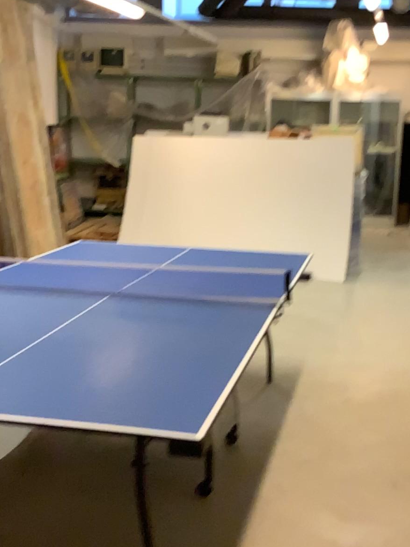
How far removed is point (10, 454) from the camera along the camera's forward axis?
348cm

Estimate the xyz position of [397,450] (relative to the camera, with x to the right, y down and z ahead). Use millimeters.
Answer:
(921, 848, 3567)

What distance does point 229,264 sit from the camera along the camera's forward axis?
3383mm

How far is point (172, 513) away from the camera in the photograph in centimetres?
298

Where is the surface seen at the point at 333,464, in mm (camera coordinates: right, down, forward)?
(590, 872, 3414)

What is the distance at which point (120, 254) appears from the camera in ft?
12.6

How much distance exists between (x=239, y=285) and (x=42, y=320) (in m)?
0.82

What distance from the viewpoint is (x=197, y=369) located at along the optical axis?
237 centimetres

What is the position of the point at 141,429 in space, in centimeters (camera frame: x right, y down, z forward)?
(-17, 41, 201)

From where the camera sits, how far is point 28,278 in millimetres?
3321

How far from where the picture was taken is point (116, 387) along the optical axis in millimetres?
2224

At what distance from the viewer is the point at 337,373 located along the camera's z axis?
4.63 meters

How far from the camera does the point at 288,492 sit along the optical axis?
315 cm
